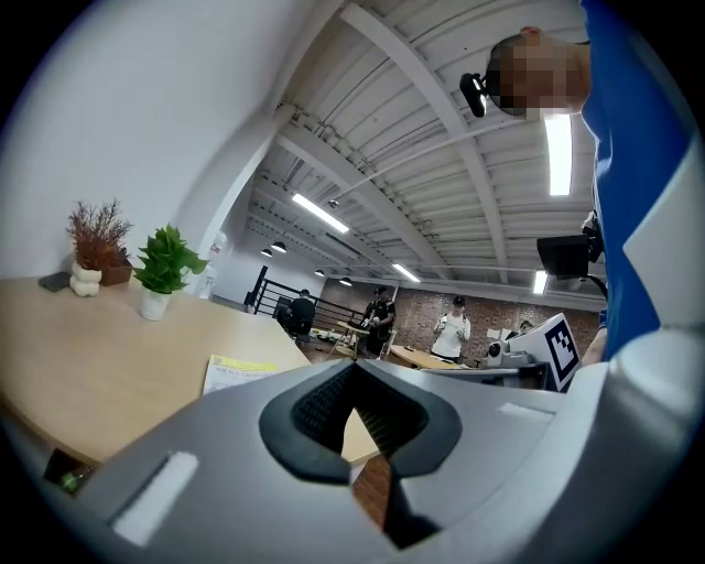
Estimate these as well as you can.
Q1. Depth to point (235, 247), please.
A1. About 15.5 feet

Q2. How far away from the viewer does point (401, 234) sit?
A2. About 9.8 feet

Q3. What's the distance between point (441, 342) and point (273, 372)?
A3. About 7.2 feet

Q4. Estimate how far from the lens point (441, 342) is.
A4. About 6.4 feet

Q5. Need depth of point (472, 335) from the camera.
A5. About 11.5 feet

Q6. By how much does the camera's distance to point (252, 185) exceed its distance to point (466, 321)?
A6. About 4.0 feet

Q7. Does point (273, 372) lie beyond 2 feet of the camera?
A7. No

